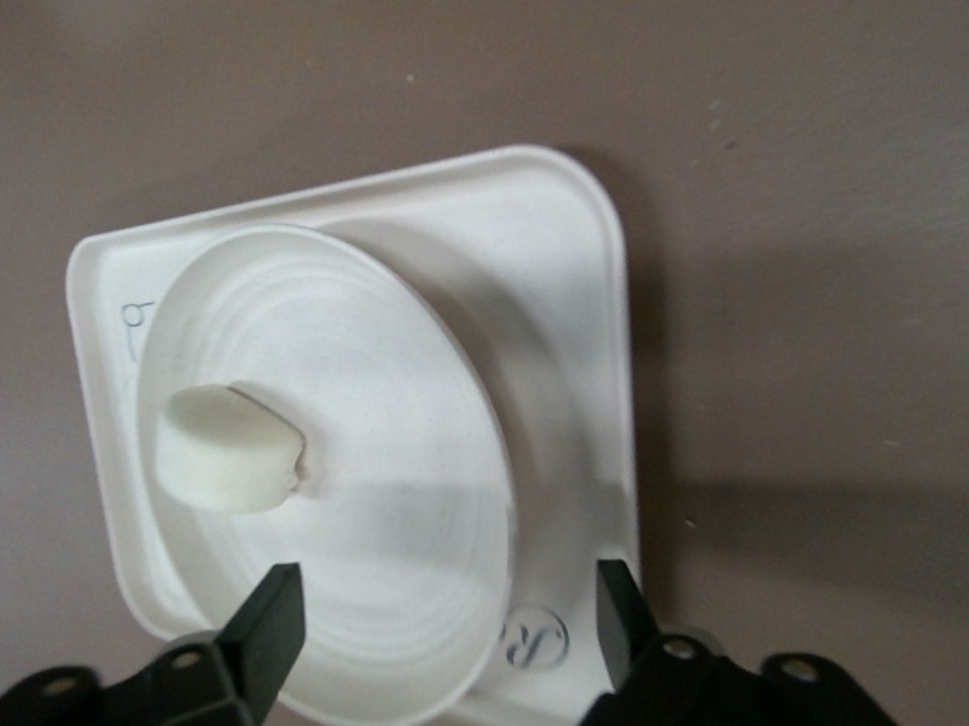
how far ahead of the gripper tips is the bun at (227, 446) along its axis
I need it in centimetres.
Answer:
About 6.7 cm
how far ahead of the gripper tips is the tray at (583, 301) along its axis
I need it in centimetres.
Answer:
About 2.9 cm
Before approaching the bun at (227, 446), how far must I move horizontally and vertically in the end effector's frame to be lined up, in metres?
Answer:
0.090 m to the left, 0.020 m up
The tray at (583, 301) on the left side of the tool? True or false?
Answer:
False
